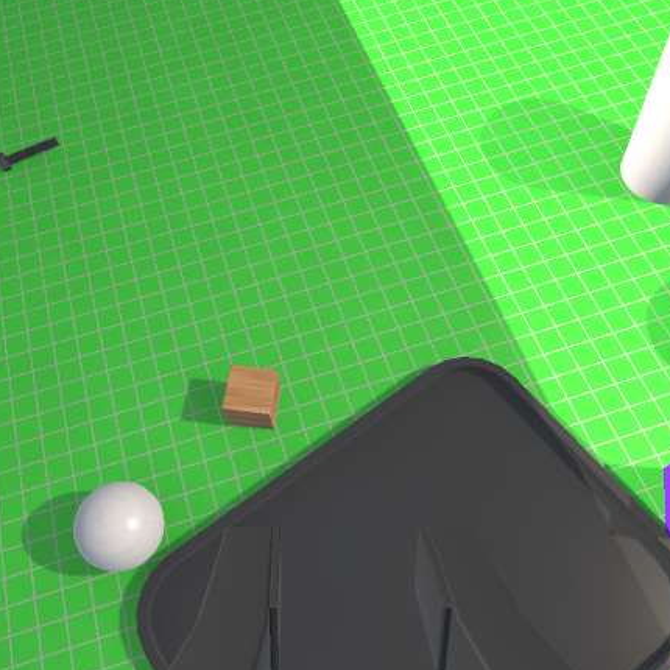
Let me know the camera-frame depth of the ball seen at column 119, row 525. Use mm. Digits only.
311
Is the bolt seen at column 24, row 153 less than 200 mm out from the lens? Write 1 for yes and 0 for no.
0
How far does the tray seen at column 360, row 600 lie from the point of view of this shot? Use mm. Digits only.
335
